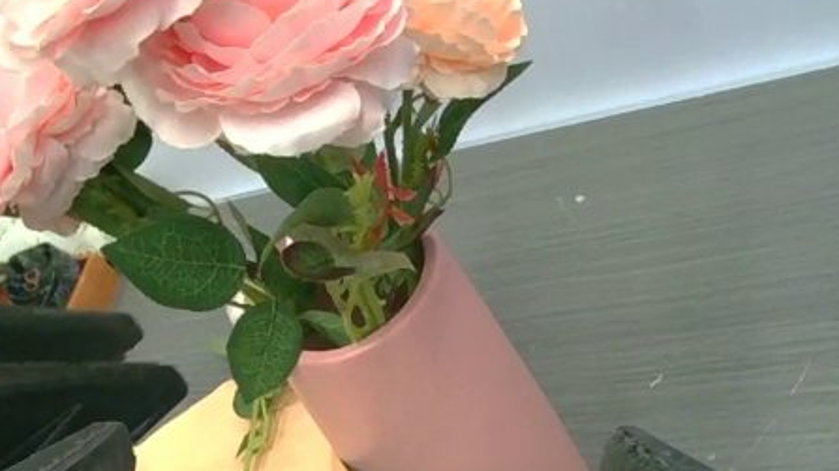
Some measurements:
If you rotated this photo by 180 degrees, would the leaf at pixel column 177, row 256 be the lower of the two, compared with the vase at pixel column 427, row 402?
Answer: yes
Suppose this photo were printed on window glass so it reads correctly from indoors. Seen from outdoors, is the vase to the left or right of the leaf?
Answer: left
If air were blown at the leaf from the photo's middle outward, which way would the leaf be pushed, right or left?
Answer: left
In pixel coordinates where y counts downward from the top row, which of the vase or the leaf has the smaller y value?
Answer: the leaf
